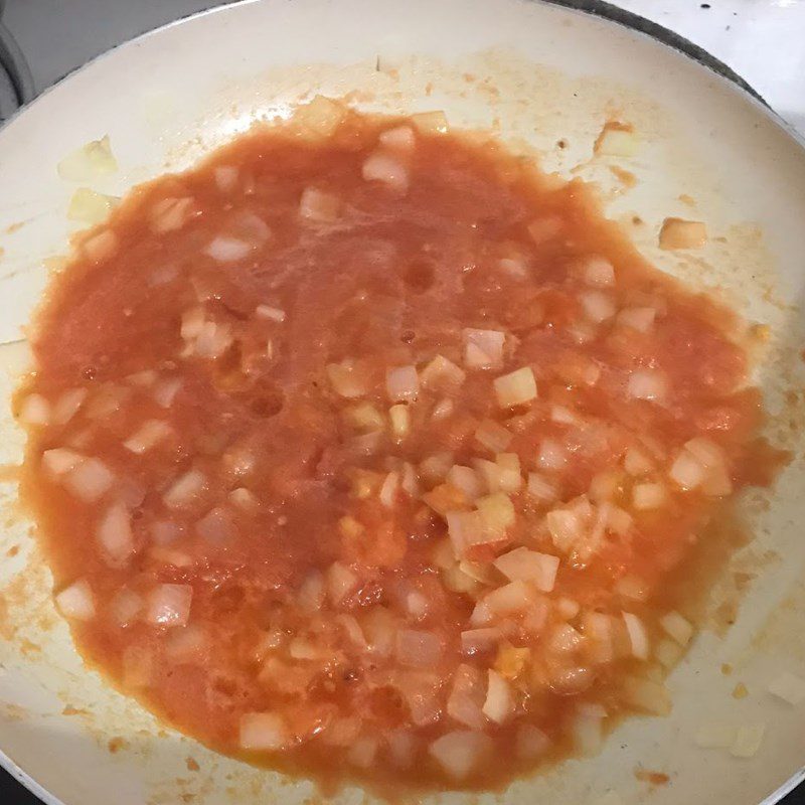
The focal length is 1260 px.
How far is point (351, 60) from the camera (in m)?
0.39
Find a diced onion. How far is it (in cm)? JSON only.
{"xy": [460, 752], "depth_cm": 30.5}
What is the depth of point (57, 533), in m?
0.33
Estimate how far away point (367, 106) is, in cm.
39.9
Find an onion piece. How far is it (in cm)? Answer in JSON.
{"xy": [467, 697], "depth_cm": 30.9}
